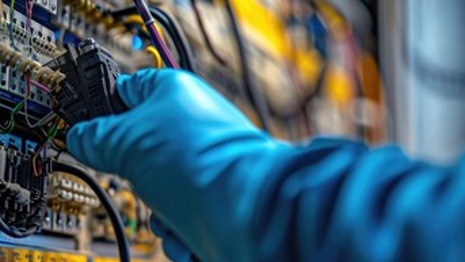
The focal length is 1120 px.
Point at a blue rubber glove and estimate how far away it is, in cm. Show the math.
Pixel: (182, 156)
Edge pixels: (117, 86), (250, 216)
Span in pixels = √((250 - 117)² + (216 - 86)²) = 186 px
True span ≈ 15.0 cm
Distance = focal length × true span / span in pixels = 1120 × 15.0 / 186 = 90.3 cm
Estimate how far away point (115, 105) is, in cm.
98.2
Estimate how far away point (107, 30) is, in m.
1.174
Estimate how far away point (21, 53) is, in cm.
98.4
